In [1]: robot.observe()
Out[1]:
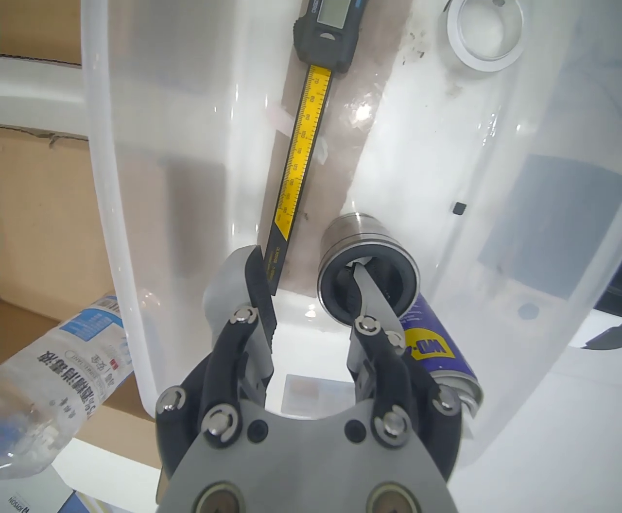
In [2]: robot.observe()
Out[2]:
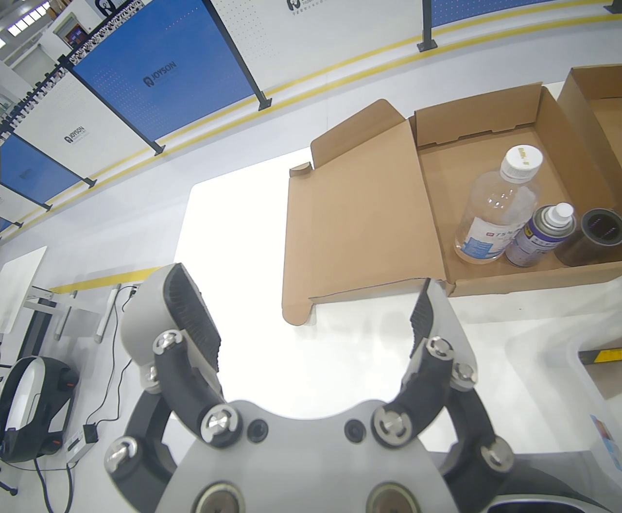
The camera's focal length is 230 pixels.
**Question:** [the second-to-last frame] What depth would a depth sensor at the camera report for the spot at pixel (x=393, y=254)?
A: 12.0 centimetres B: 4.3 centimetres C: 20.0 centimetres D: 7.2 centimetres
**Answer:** A

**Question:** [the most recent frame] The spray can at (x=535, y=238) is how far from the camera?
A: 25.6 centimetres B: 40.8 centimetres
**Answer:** A

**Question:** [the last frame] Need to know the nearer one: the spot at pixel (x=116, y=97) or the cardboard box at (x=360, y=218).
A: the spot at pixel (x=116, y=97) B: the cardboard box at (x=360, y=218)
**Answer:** B

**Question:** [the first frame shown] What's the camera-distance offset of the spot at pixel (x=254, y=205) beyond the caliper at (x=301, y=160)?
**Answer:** 2.4 centimetres

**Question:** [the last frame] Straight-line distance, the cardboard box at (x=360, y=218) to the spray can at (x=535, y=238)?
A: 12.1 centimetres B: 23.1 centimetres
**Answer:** B

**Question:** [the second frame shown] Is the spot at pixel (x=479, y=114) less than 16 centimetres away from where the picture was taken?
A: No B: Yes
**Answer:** A

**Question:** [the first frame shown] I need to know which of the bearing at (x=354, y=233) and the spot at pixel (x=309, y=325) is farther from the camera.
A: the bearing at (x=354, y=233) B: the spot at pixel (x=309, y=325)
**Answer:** B

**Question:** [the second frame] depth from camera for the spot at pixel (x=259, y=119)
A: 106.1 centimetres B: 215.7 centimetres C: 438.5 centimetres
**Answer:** B

